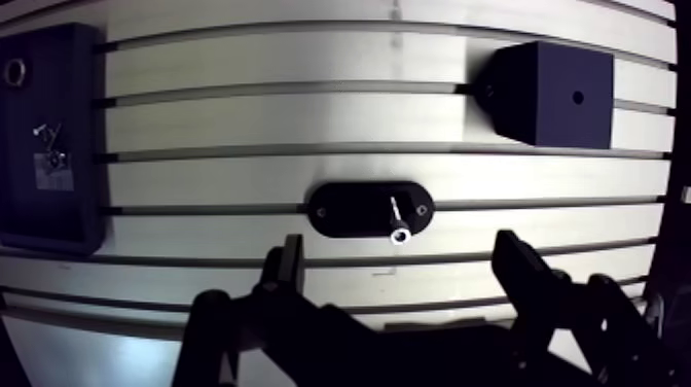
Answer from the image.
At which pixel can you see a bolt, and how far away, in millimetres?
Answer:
x=396, y=218, 295 mm
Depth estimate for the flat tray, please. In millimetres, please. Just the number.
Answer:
302
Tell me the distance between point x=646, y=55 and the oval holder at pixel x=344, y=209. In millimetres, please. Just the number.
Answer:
353
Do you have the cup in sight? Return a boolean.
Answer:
False
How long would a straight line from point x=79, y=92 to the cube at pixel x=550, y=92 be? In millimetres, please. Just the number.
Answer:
366
